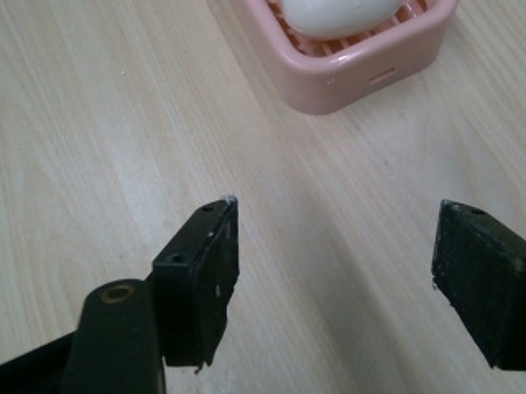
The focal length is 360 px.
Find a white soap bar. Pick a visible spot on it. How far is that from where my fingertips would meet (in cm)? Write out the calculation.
Where the fingertips would meet: at (330, 217), depth ≈ 11.2 cm
White soap bar: at (324, 20), depth ≈ 14.0 cm
Forward = object depth - fingertip depth = 14.0 - 11.2 = 2.8 cm
Right of the fingertips ≈ 0.0 cm
Down from the fingertips ≈ -7.6 cm
Distance = sqrt(forward^2 + right^2 + down^2) = sqrt(2.8^2 + 0.0^2 + (-7.6)^2) = 8.1 cm
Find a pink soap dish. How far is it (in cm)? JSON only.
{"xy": [324, 73], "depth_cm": 14.2}
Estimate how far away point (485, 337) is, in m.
0.076
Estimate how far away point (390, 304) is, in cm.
15.2
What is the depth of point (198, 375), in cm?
14.9
